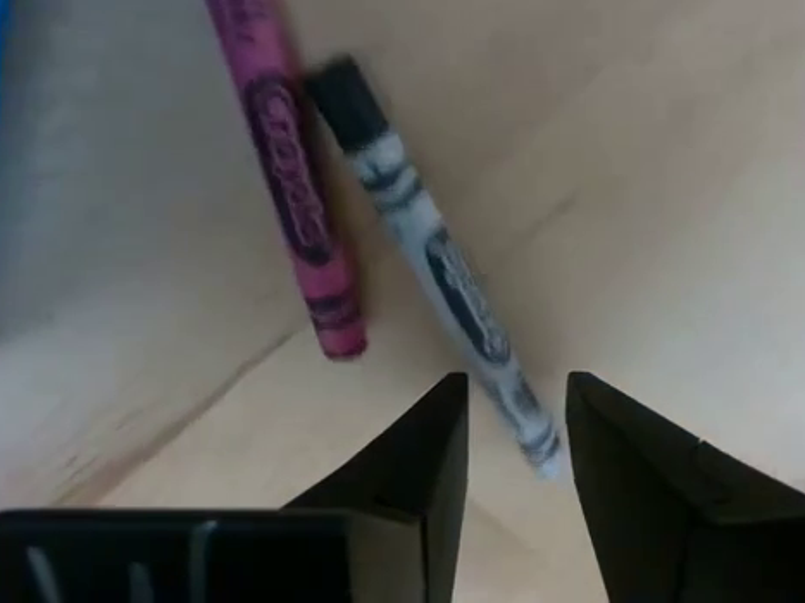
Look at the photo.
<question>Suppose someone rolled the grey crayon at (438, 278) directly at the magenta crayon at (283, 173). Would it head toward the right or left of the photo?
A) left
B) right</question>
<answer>A</answer>
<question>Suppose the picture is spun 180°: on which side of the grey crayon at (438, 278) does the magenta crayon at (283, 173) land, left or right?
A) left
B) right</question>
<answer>B</answer>
